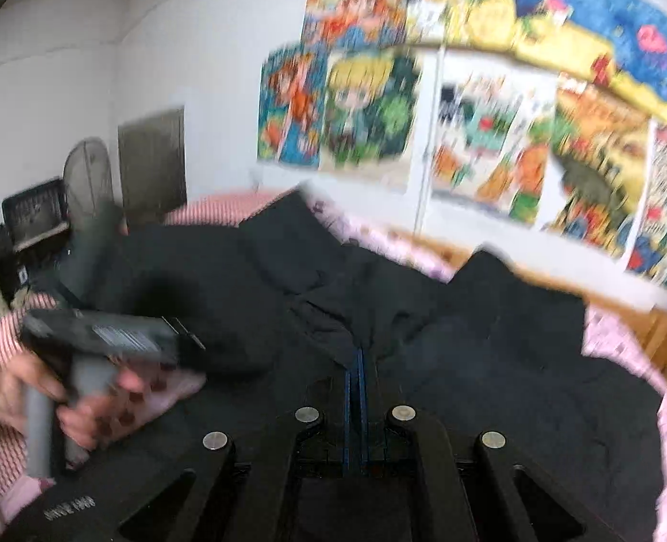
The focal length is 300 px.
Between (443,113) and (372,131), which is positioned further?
(372,131)

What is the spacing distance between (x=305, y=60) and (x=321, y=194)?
431 millimetres

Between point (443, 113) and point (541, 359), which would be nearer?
point (541, 359)

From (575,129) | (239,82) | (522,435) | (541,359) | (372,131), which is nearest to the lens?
(522,435)

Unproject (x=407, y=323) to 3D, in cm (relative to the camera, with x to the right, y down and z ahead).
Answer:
(9.6, 6.7, 37.2)

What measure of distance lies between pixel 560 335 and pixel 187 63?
1613 millimetres

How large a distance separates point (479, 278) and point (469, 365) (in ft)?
0.430

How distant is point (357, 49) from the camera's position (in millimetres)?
627

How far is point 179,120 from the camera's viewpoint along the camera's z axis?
1.139 m

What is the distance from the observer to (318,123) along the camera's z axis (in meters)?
0.779

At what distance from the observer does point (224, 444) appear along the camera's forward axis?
0.206 feet

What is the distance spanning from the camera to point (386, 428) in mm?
77

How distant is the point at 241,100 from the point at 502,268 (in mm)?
988

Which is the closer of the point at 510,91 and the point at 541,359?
the point at 541,359

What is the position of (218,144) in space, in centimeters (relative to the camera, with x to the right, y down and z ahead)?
(-46.1, -50.6, 104.3)

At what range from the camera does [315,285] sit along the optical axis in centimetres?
39.7

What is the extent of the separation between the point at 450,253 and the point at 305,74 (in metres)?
0.655

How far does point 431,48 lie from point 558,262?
0.597m

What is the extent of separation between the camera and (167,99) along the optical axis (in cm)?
115.3

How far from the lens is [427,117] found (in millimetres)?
615

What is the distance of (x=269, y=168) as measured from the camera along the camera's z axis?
0.941 meters

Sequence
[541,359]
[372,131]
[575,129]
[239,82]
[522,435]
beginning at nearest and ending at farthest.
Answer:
[522,435] < [541,359] < [575,129] < [372,131] < [239,82]

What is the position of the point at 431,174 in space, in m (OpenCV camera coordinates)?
(0.236, -0.236, 0.665)
